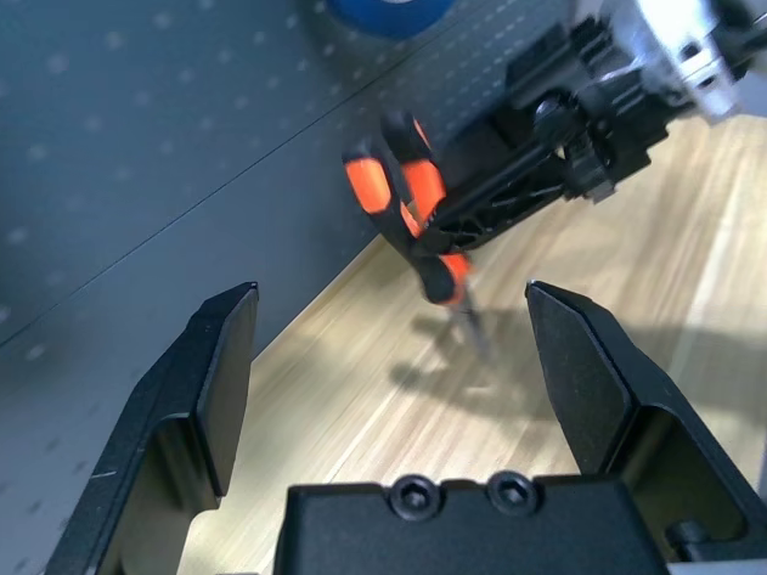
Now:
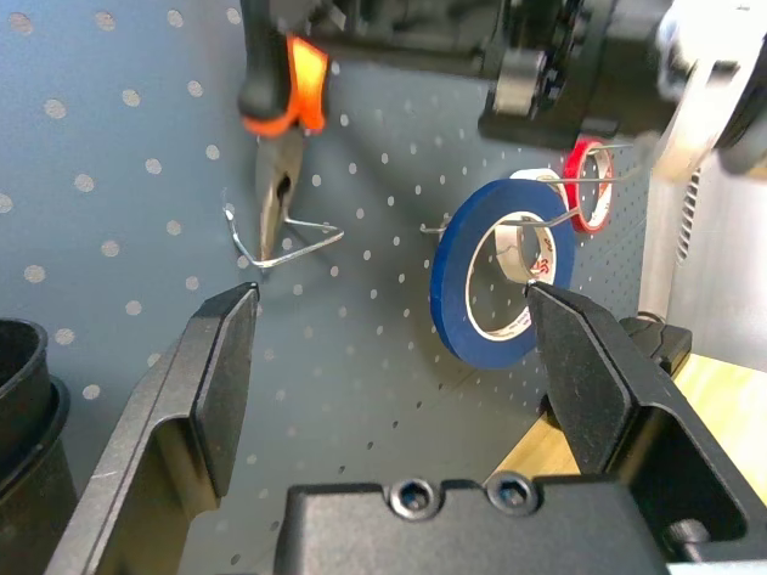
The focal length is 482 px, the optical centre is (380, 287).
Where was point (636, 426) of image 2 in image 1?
on the gripper
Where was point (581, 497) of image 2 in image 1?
on the gripper
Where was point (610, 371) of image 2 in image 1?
on the gripper
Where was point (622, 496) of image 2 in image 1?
on the gripper
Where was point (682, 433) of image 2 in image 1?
on the gripper
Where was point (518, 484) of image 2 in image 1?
on the gripper
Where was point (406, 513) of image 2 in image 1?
on the gripper
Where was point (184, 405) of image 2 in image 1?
on the gripper
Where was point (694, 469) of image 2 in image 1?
on the gripper
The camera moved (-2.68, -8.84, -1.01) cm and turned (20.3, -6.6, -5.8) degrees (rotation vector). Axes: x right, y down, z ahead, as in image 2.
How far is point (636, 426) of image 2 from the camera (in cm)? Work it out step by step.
In image 1: it moves with the camera, so can't triangulate
Depth ≈ 8.3 cm
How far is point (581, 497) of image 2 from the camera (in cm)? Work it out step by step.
In image 1: it moves with the camera, so can't triangulate
Depth ≈ 6.0 cm
